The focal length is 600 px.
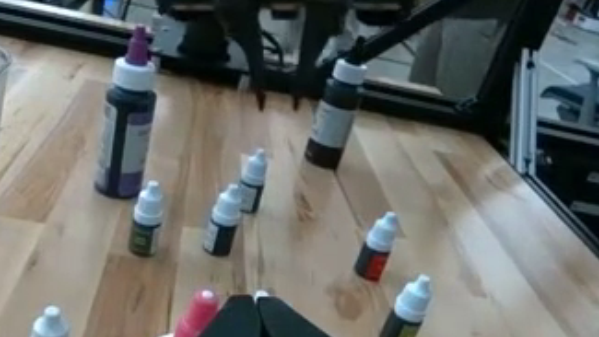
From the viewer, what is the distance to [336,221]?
475 mm

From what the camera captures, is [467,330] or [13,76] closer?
[467,330]

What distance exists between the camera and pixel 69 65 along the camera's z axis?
0.64 meters

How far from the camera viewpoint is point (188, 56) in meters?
0.71

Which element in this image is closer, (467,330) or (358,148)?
(467,330)

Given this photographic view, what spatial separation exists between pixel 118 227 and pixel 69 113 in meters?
0.19

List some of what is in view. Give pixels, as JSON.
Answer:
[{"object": "pink bottle", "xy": [190, 330]}]

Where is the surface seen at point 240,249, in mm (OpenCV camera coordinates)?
(-41, 55, 400)

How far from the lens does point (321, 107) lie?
55.5 centimetres

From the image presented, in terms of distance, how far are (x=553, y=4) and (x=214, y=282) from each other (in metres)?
0.56

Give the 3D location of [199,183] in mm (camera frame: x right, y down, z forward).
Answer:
(-80, 12, 471)

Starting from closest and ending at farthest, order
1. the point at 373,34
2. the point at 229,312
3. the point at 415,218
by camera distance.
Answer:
the point at 229,312 → the point at 415,218 → the point at 373,34

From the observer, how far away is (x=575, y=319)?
0.44m

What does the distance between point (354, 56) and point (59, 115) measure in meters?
0.28

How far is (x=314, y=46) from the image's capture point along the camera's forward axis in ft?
1.47

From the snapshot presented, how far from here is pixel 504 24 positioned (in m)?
0.76

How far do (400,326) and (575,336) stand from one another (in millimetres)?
149

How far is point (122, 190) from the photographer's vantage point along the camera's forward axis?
16.29 inches
